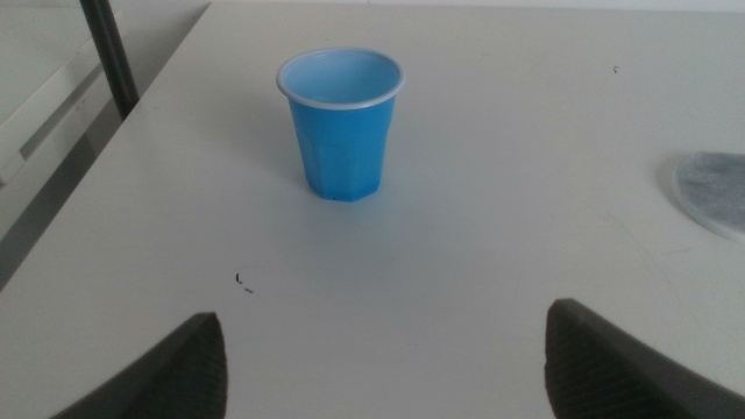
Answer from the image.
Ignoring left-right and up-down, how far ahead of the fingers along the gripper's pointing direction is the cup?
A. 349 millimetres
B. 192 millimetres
B. 192 millimetres
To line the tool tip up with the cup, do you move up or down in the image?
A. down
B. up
B. up
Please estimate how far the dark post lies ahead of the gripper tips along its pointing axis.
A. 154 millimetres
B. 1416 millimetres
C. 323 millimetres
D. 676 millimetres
C. 323 millimetres
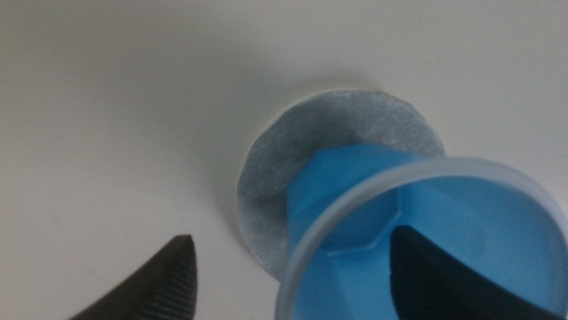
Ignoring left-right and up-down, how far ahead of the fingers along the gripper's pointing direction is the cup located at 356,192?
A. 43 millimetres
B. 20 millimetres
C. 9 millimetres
A. 43 millimetres
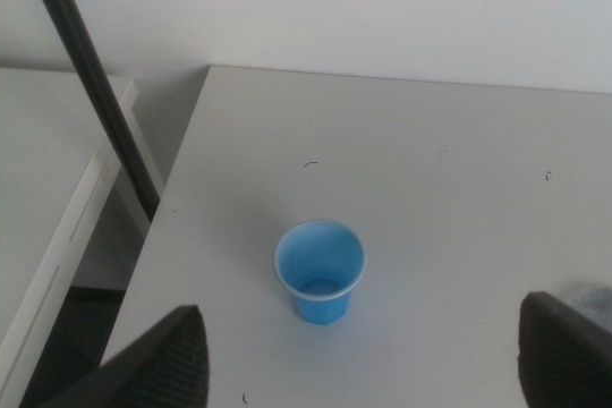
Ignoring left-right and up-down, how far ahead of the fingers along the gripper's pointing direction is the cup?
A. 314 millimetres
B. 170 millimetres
A. 314 millimetres
